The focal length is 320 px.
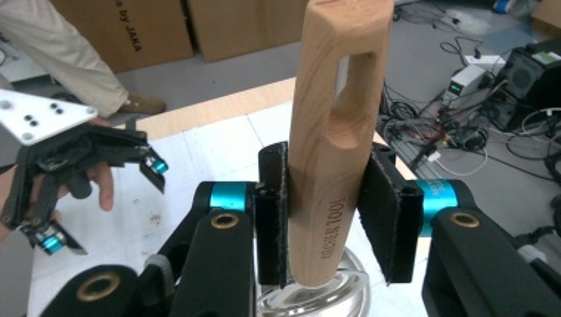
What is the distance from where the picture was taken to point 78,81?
134.8cm

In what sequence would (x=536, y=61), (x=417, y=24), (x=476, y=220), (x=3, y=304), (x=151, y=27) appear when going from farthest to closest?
(x=417, y=24)
(x=151, y=27)
(x=536, y=61)
(x=3, y=304)
(x=476, y=220)

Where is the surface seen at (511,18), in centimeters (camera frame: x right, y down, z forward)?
(162.0, -98.3, 217.2)

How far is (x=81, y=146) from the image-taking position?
1.064 feet

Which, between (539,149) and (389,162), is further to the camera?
(539,149)

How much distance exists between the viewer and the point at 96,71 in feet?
4.447

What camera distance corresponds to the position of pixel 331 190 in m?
0.092

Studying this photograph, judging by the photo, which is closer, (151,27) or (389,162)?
(389,162)

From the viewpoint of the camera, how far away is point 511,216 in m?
1.174

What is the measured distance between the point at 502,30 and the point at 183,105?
2098 millimetres

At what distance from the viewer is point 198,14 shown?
5.538 feet

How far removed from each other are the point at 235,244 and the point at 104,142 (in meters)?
0.331

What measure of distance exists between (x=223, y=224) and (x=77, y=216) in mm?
534

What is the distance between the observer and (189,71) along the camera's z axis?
6.162ft

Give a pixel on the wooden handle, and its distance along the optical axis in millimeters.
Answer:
(335, 127), 87 millimeters

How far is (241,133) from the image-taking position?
1.998 feet

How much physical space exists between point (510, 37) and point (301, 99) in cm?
254.9

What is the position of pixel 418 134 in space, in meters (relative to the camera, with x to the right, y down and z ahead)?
(0.629, -0.107, 1.440)
